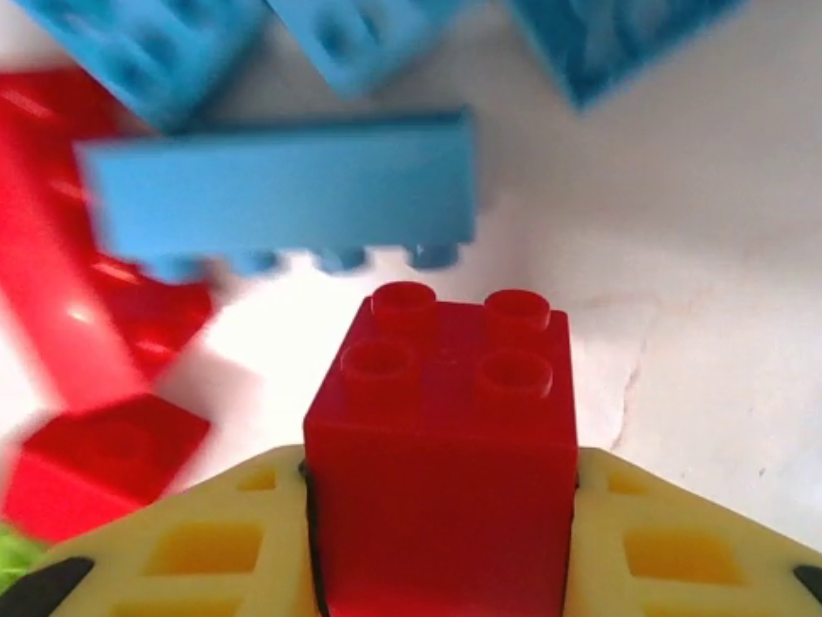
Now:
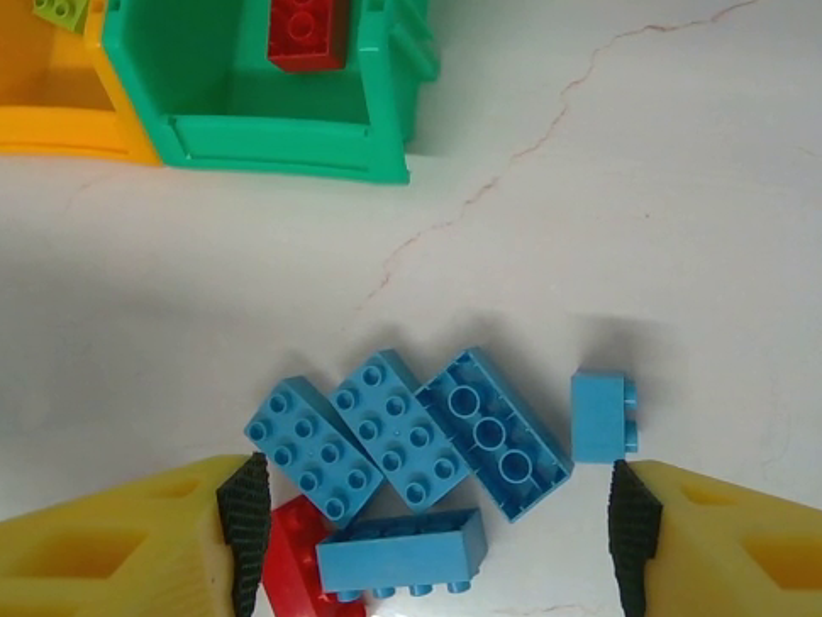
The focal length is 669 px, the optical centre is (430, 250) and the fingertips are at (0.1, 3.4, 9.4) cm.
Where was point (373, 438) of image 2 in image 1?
out of view
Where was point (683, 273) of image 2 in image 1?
out of view
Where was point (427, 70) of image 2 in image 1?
out of view
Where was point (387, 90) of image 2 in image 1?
out of view
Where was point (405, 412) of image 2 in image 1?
out of view
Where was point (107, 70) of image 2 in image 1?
out of view
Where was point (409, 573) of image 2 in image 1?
[316, 222]
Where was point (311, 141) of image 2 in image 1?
out of view
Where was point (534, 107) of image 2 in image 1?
out of view
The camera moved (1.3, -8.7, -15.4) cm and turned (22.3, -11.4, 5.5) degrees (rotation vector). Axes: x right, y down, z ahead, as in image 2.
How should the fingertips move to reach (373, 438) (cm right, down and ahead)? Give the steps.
In image 1: out of view, so can't triangulate
Depth ≈ 27.7 cm
Right of the camera = (x − centre x) × depth ÷ focal length = (373 − 430) × 27.7 ÷ 669 = -2.4 cm
Down from the camera = (y − centre y) × depth ÷ focal length = (438 − 250) × 27.7 ÷ 669 = 7.8 cm
Offset = (right, down, depth) − fingertips = (-2.4, 7.8, 27.7) − (0.1, 3.4, 9.4) = (-2.5, 4.4, 18.3) cm
Between the fingers? no
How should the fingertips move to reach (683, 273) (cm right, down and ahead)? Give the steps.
In image 1: out of view, so can't triangulate
Depth ≈ 26.9 cm
Right of the camera = (x − centre x) × depth ÷ focal length = (683 − 430) × 26.9 ÷ 669 = 10.2 cm
Down from the camera = (y − centre y) × depth ÷ focal length = (273 − 250) × 26.9 ÷ 669 = 0.9 cm
Offset = (right, down, depth) − fingertips = (10.2, 0.9, 26.9) − (0.1, 3.4, 9.4) = (10.1, -2.5, 17.5) cm
Between the fingers? no
